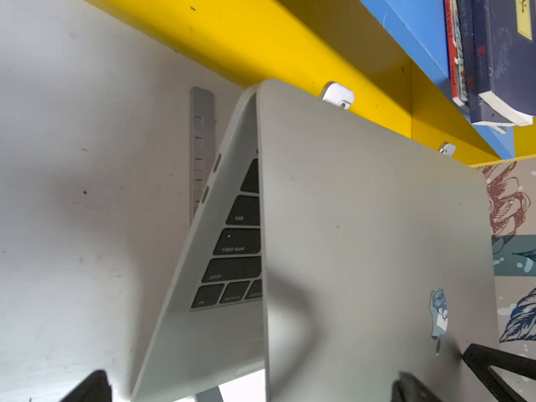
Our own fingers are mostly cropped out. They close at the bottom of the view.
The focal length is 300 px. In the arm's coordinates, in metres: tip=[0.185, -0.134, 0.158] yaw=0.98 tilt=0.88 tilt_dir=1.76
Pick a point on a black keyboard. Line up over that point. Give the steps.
Black keyboard: at (235, 251)
Spot straight below the gripper: (115, 313)
Offset right in the image: about 0.033 m
Offset up in the image: about 0.040 m
Image right, in the arm's axes = (cos(yaw), sin(yaw)) = (cos(0.98), sin(0.98)) = (0.557, 0.830)
Image up, in the arm's axes = (-sin(yaw), cos(yaw)) = (-0.830, 0.557)
Move = offset right * image right + offset up * image up = 0.033 * (0.557, 0.830) + 0.040 * (-0.830, 0.557) = (-0.015, 0.050) m
Goal = tip + move = (0.185, -0.134) + (-0.015, 0.050) = (0.170, -0.084) m
Distance to move = sqrt((-0.015)^2 + 0.050^2) = 0.052 m
Lined up before moving (within 0.02 m)? 0.052 >= 0.02, so no
